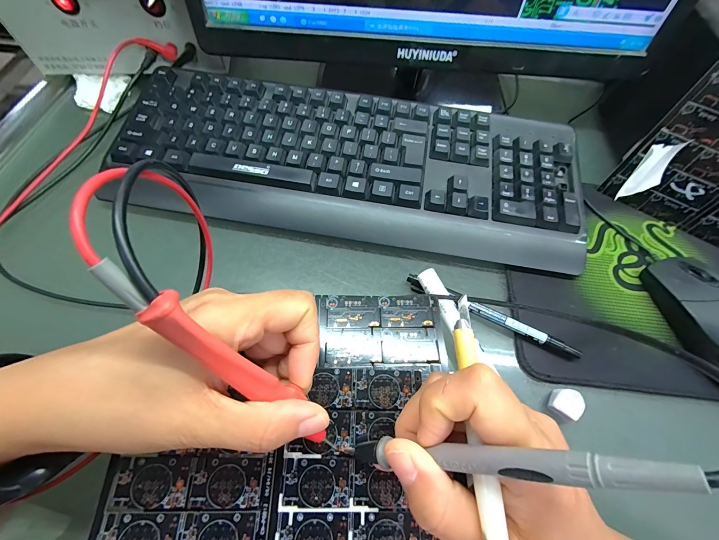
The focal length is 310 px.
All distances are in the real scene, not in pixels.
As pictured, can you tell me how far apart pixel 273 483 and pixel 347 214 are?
0.199 meters

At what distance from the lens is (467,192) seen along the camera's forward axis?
0.922 feet

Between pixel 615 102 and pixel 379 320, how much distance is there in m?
0.397

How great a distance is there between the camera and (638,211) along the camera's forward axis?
0.322m

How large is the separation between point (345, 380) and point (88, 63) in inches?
18.00

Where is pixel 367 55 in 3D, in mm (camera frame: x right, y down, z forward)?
(8, -210, 310)

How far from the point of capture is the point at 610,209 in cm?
32.1

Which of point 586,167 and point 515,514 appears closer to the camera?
point 515,514

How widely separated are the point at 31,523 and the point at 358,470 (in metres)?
0.203

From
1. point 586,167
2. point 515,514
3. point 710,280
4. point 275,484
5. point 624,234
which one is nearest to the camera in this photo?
point 515,514

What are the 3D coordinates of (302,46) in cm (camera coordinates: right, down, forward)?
(-5.6, -22.0, 30.9)

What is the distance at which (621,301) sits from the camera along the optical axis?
27.2 centimetres

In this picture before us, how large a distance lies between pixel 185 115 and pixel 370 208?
0.665ft

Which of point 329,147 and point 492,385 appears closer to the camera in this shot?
point 492,385

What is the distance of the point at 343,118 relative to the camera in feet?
1.010

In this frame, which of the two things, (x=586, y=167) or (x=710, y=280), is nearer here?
(x=710, y=280)

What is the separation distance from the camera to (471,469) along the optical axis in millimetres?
119

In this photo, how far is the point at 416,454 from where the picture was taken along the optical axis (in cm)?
12.9

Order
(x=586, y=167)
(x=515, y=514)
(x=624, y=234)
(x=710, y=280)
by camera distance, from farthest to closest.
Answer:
(x=586, y=167) → (x=624, y=234) → (x=710, y=280) → (x=515, y=514)

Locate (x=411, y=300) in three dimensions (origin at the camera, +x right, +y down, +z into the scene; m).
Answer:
(0.038, 0.022, 0.228)

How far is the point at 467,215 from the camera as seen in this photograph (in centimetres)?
27.9

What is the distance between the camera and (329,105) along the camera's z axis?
0.313 metres

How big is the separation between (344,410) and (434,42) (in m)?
0.328
